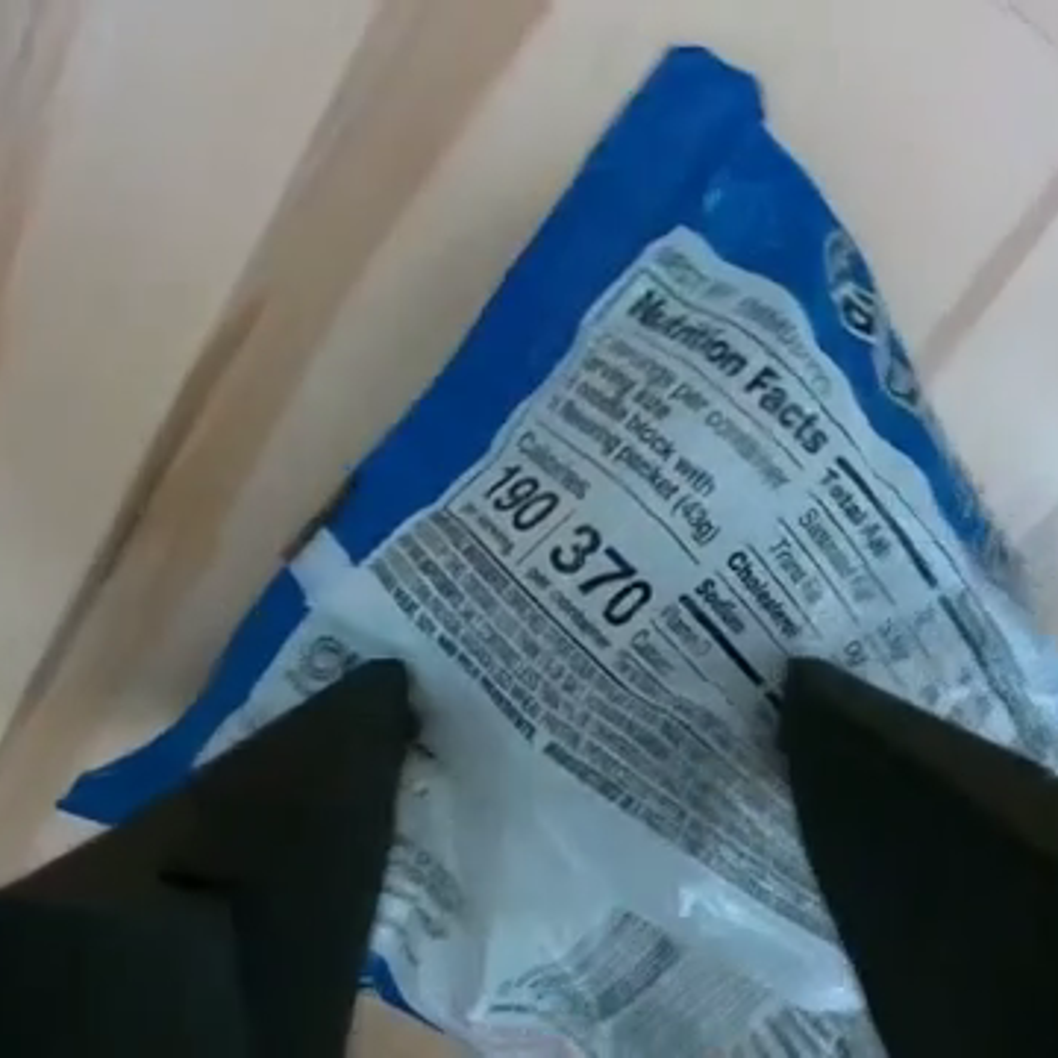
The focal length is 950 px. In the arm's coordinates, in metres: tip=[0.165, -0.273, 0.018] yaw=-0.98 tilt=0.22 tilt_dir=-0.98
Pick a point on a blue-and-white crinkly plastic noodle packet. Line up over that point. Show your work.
Blue-and-white crinkly plastic noodle packet: at (730, 559)
Spot straight below the gripper: (588, 702)
Error right in the image ≈ 0.014 m
Error up in the image ≈ 0.019 m
Image right, in the arm's axes = (cos(yaw), sin(yaw)) = (cos(-0.98), sin(-0.98)) = (0.557, -0.830)
Image up, in the arm's axes = (-sin(yaw), cos(yaw)) = (0.830, 0.557)
Move = error right × image right + error up × image up = 0.014 × (0.557, -0.830) + 0.019 × (0.830, 0.557) = (0.024, -0.001) m
Goal = tip + move = (0.165, -0.273) + (0.024, -0.001) = (0.189, -0.274) m
Length of the move = √(0.024² + (-0.001)²) = 0.024 m
Lined up before the move (within 0.02 m)? 0.024 ≥ 0.02, so no
